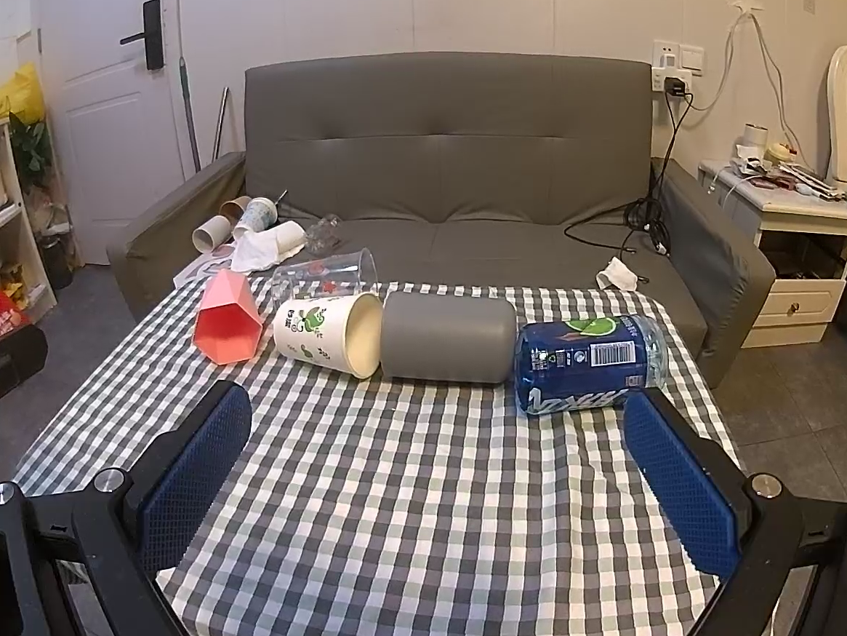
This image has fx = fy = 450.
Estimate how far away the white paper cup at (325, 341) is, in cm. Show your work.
Real size ≈ 5.7 cm
Edge pixels: (324, 367), (328, 298)
Size in pixels = √((328 - 324)² + (367 - 298)²) = 69 px
Depth = focal length · real size / size in pixels = 450 · 5.7 / 69 = 37.2 cm
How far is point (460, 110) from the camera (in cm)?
113.8
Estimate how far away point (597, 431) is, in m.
0.310
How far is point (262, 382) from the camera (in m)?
0.366
